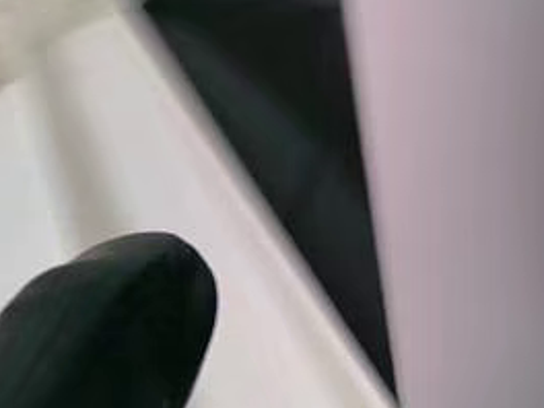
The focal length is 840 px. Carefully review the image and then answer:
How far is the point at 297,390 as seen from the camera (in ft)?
0.67

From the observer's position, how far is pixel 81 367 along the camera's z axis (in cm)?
7.1

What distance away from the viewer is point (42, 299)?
80 millimetres

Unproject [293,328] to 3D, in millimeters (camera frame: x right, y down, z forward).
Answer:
(6, 32, 218)

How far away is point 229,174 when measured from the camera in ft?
0.94

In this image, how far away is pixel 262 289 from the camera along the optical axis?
0.764 feet

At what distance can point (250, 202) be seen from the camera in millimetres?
270

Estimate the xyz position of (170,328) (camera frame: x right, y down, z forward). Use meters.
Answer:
(-0.010, 0.012, 0.083)

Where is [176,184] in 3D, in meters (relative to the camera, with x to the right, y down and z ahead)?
(-0.033, -0.007, 0.298)

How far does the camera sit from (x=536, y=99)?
51 mm

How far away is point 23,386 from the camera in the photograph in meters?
0.07

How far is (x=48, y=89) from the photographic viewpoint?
1.412 feet
